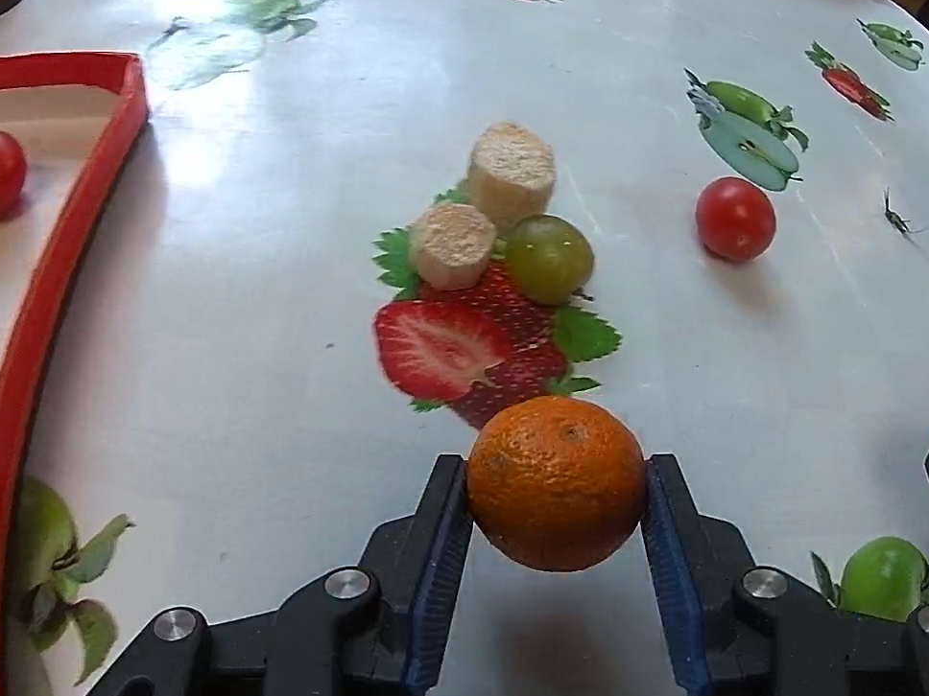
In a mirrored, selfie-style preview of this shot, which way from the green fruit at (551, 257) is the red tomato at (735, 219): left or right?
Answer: left
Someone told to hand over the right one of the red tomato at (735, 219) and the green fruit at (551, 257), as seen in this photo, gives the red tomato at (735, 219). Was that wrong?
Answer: no
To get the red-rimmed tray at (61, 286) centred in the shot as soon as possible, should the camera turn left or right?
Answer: left
